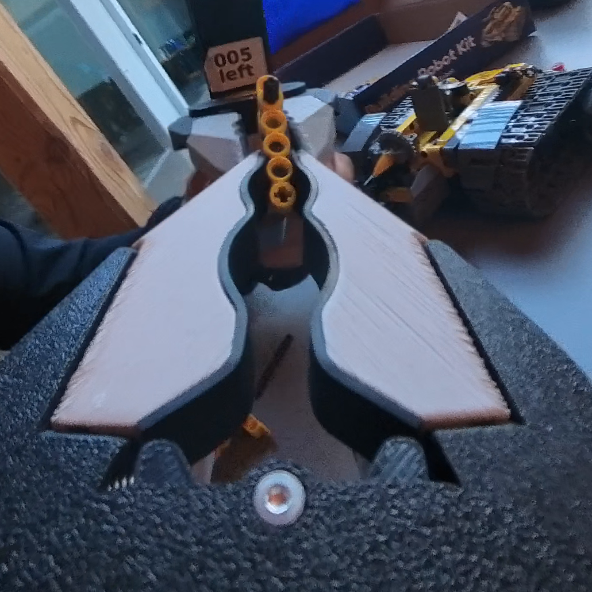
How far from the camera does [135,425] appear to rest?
2.64 inches

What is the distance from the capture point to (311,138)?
0.170 m

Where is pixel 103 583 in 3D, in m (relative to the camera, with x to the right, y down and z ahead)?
(-0.019, 0.027, 0.051)

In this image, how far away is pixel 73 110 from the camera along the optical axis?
3.350 ft

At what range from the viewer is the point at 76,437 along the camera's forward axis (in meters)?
0.066

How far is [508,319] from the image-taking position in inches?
3.27

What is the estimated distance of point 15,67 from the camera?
0.874m

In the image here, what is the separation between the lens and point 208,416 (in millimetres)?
73

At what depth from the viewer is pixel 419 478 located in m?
0.064

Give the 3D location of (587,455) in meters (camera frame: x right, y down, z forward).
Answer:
(0.037, 0.019, 0.067)

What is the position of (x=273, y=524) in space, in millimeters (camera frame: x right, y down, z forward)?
(-3, 24, 57)

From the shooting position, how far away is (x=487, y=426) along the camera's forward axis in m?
0.070
